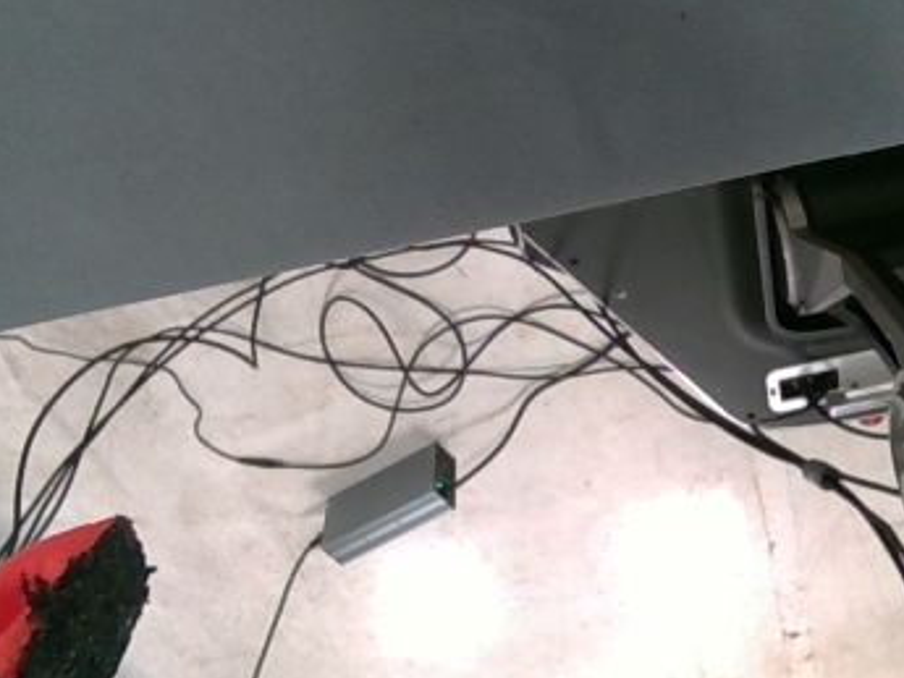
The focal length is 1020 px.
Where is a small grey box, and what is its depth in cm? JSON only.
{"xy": [410, 493], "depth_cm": 130.2}
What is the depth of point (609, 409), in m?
1.27
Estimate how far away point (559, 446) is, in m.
1.30
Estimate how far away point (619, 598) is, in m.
1.48
